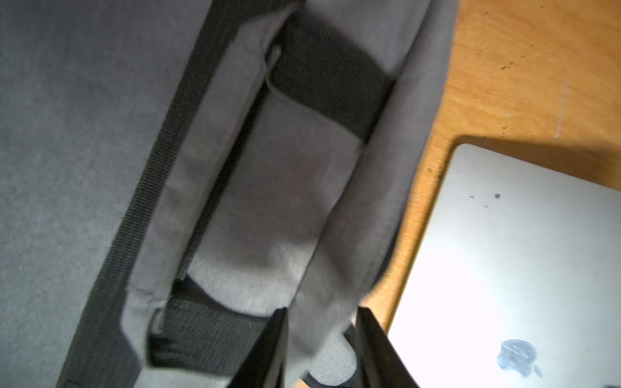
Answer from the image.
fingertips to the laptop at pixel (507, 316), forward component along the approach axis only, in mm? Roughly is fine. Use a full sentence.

Only counting the approach direction, the laptop at pixel (507, 316) is forward of the fingertip plane by 87 millimetres.

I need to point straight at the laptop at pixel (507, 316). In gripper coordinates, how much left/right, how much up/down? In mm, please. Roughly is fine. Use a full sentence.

The alignment correction needed for the laptop at pixel (507, 316) in the gripper's own frame is 206 millimetres to the right and 123 millimetres down.

